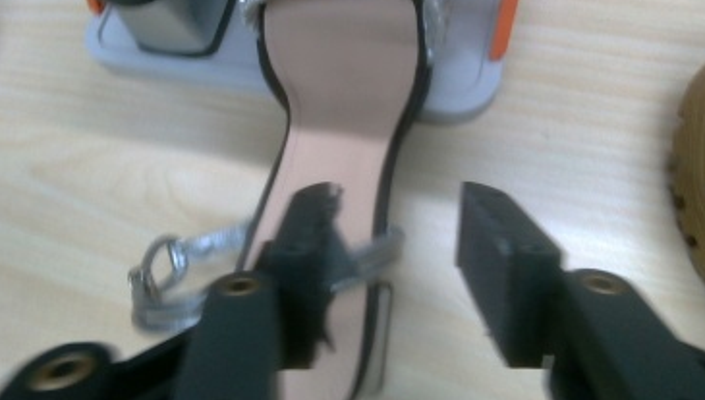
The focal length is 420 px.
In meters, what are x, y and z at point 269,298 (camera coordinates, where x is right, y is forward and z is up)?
(-0.013, 0.067, -0.015)

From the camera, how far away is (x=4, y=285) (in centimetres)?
22.7

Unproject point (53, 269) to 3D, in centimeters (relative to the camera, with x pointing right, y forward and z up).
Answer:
(-15.8, 22.4, -3.7)

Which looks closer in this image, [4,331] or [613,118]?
[613,118]

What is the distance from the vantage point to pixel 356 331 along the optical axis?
148mm

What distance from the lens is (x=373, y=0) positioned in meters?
0.164

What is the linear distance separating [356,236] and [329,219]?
65mm

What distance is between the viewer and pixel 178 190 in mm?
222

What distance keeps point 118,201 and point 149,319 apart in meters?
0.070

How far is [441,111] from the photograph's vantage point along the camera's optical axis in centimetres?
19.4

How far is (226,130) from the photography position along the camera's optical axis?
0.226 m

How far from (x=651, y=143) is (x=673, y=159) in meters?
0.010

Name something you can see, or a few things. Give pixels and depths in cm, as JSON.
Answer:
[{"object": "ankle strap", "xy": [182, 265], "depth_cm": 21.0}]

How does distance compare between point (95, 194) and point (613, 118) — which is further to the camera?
point (95, 194)

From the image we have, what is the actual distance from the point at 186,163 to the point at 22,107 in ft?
0.410

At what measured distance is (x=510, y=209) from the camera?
88 millimetres

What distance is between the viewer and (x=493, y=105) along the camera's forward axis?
0.656ft

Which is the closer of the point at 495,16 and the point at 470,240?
the point at 470,240
